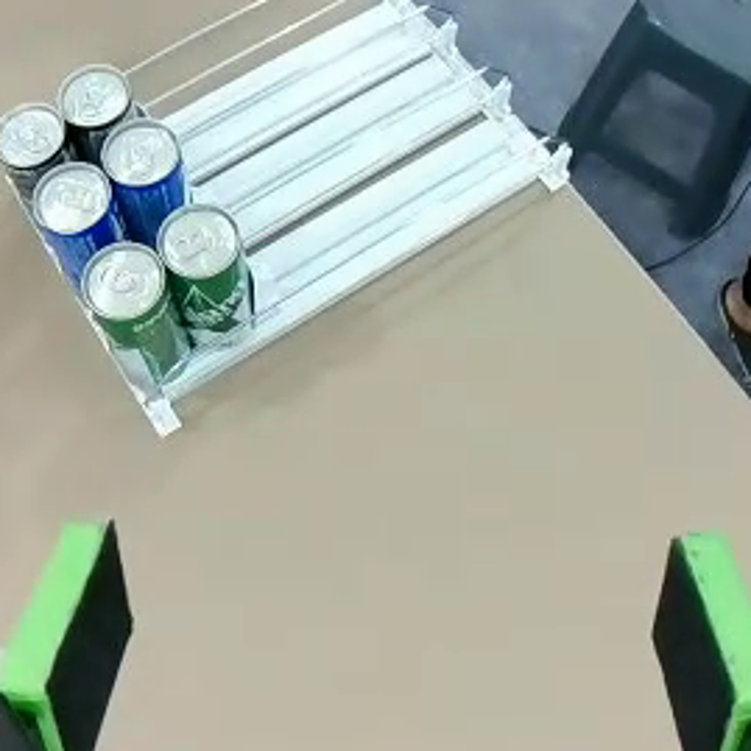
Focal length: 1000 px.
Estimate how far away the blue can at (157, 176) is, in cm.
65.3
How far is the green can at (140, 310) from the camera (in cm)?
60.3
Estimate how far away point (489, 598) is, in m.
0.66
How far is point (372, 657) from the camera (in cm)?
64.4
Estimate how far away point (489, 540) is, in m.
0.68
